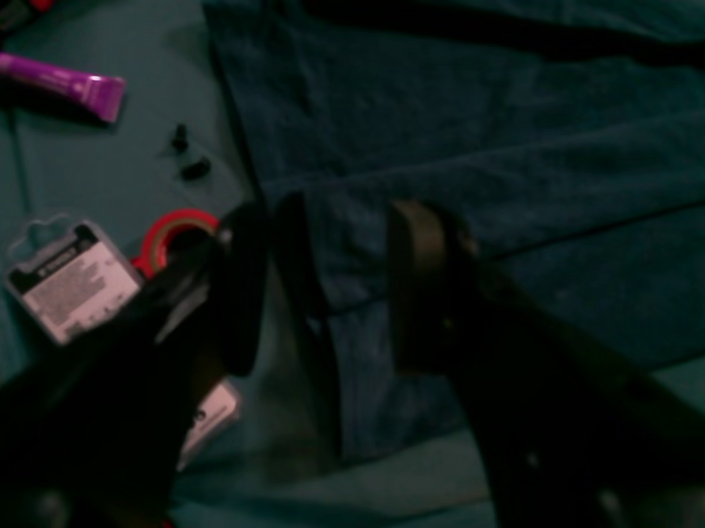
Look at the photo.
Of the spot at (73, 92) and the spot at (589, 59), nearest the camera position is the spot at (73, 92).
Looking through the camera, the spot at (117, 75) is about 22 centimetres away.
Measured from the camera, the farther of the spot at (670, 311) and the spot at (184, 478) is the spot at (670, 311).
